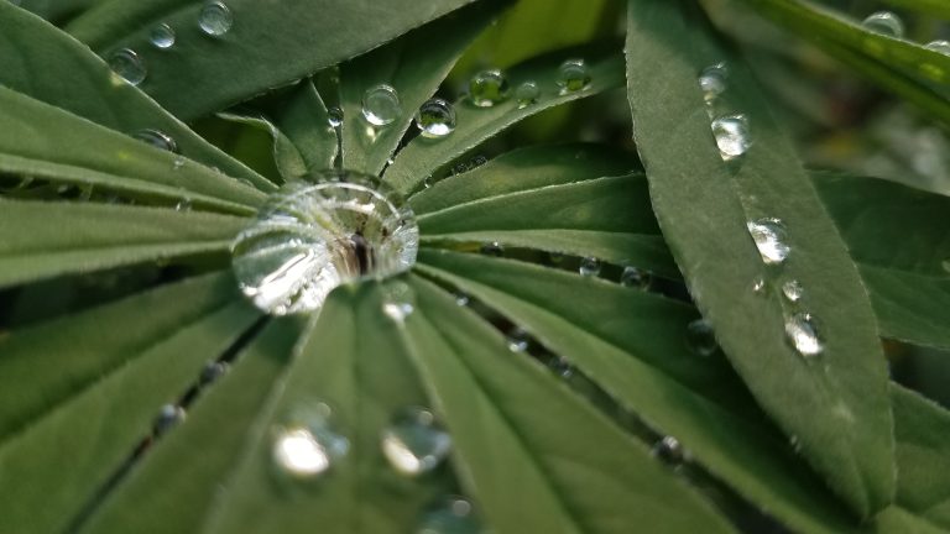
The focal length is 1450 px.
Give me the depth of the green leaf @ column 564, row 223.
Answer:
The distance from the camera to the green leaf @ column 564, row 223 comes out to 60 millimeters.
